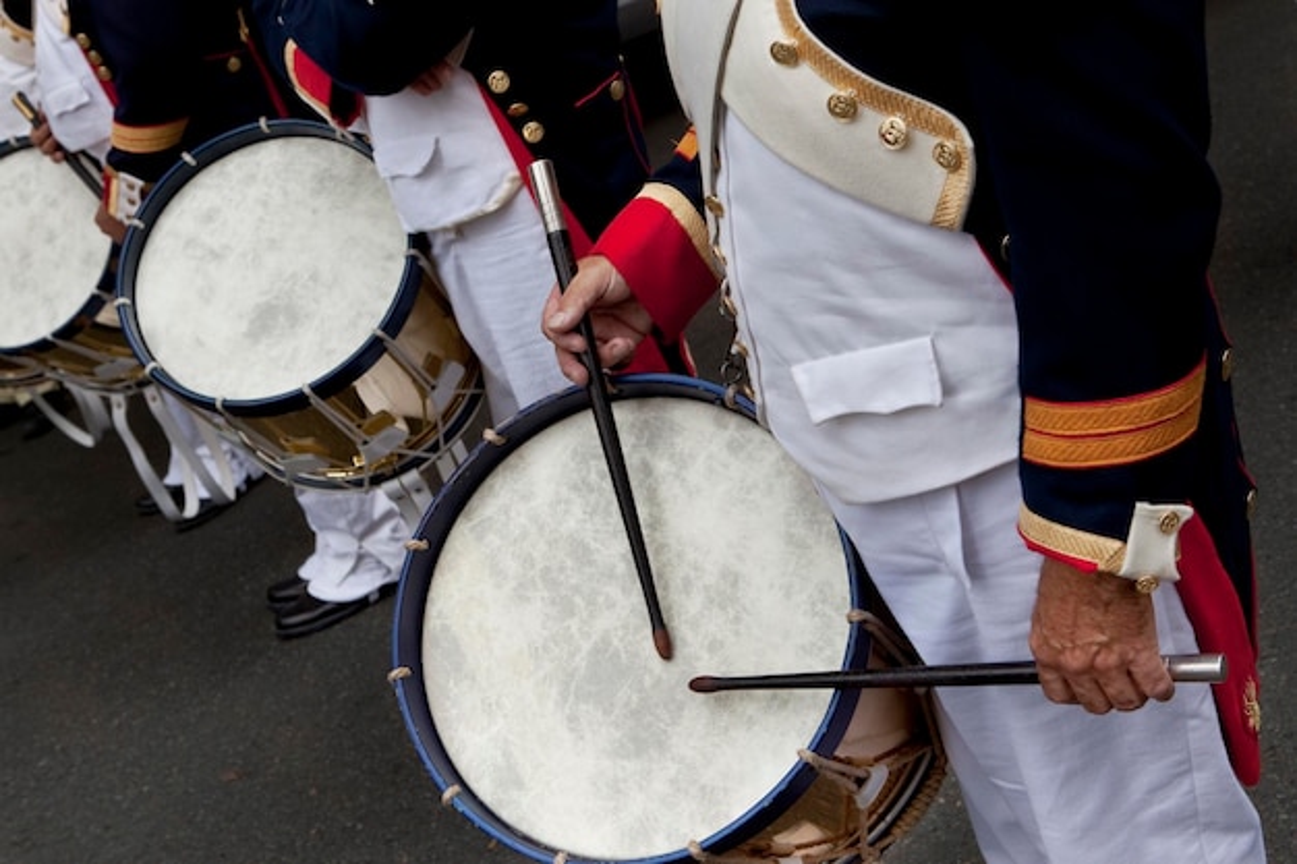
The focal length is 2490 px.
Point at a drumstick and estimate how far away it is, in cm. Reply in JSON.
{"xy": [943, 676], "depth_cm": 207.0}
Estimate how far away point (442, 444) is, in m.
2.94
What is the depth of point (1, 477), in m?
4.89
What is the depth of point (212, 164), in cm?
306.8
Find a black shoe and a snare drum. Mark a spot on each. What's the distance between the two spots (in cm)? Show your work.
Black shoe: pixel (322, 612), depth ≈ 371.0 cm
Snare drum: pixel (297, 307), depth ≈ 292.1 cm
Offset across the image ≈ 42.2 cm
Depth offset = 371.0 − 292.1 = 78.9 cm
Total distance = √(offset across the image² + depth offset²) = √(42.2² + 78.9²) = 89.5 cm
